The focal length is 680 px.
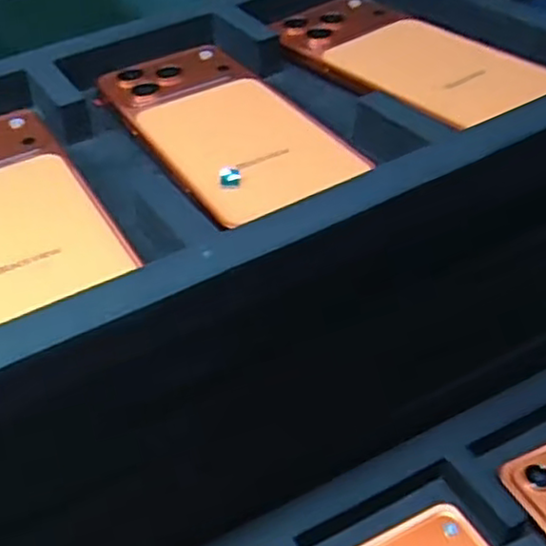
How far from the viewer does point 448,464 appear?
0.393 metres

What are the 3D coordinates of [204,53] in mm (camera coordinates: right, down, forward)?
(-40, -123, 390)

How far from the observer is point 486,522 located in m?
0.379

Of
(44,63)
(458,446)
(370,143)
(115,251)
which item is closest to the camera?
(115,251)

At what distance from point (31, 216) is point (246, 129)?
11.1cm

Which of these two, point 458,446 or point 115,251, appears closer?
point 115,251

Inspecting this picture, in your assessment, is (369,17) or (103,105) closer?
(103,105)

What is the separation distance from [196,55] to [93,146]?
8.7cm

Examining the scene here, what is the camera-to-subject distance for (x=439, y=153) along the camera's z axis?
282 mm

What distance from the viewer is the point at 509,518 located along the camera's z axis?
0.368 m

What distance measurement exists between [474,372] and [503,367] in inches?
0.71

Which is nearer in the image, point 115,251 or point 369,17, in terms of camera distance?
point 115,251

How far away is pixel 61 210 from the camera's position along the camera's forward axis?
0.284 metres

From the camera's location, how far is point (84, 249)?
26.6 centimetres

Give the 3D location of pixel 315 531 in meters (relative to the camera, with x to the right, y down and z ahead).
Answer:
(0.023, 0.140, 0.367)

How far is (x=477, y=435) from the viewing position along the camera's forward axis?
40.8 centimetres

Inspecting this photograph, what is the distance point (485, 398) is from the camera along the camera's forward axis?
43.1cm

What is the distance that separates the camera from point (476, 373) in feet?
1.395

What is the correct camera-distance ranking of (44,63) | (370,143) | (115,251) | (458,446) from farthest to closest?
(458,446) → (44,63) → (370,143) → (115,251)

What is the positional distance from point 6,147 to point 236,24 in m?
0.149

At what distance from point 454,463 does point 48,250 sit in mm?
256

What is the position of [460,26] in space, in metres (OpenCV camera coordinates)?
(0.106, -0.141, 0.415)

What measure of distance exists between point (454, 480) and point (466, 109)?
8.00 inches
